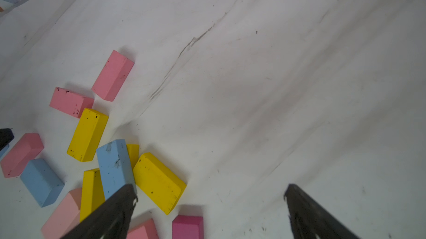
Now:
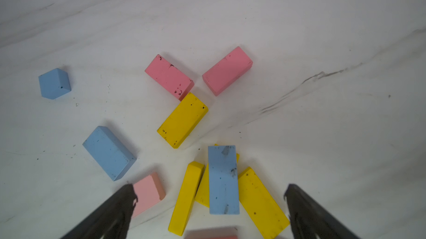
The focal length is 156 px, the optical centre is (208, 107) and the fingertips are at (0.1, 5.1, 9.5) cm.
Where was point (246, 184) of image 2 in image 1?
[140, 169]
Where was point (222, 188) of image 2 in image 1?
[111, 181]
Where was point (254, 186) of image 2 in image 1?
[147, 168]
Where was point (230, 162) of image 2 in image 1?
[114, 156]
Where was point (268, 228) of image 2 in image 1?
[165, 202]
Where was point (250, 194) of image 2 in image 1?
[145, 177]
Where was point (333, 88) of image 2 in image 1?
[206, 48]
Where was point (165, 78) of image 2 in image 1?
[64, 105]
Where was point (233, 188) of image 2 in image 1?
[119, 177]
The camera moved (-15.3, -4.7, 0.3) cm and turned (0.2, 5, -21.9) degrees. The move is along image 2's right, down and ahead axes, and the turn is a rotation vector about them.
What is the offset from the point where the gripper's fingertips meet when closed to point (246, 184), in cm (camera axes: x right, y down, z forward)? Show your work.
Same point in image 1: (140, 169)
Lens distortion: small
Corrected for the turn = (140, 169) rotated by (-0.2, -5, 21.9) degrees = (104, 139)
Parallax in x = 104 - 246 = -142 px
Pixels from centre = 104 - 208 = -104 px
Depth = (focal length × move right - pixels from centre × move ahead) / parallax = (156 × (-15.3) - (-104) × 0.3) / (-142) = (-2386.8 - (-31.2)) / (-142) = -2355.6 / (-142) = 16.6 cm
Right of the camera ≈ 4.0 cm
Down from the camera ≈ 7.7 cm
Offset = (right, down, depth) - fingertips = (4.0, 7.7, 16.6) - (0.1, 5.1, 9.5) = (3.9, 2.6, 7.1) cm
Is that point where the fingertips would close? no
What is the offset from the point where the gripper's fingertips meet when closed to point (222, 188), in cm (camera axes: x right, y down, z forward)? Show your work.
Same point in image 1: (111, 181)
Lens distortion: small
Corrected for the turn = (111, 181) rotated by (-0.2, -5, 21.9) degrees = (68, 140)
Parallax in x = 68 - 222 = -154 px
Pixels from centre = 68 - 208 = -140 px
Depth = (focal length × move right - pixels from centre × move ahead) / parallax = (156 × (-15.3) - (-140) × 0.3) / (-154) = (-2386.8 - (-42)) / (-154) = -2344.8 / (-154) = 15.2 cm
Right of the camera ≈ 1.4 cm
Down from the camera ≈ 7.5 cm
Offset = (right, down, depth) - fingertips = (1.4, 7.5, 15.2) - (0.1, 5.1, 9.5) = (1.3, 2.4, 5.7) cm
Is that point where the fingertips would close? no
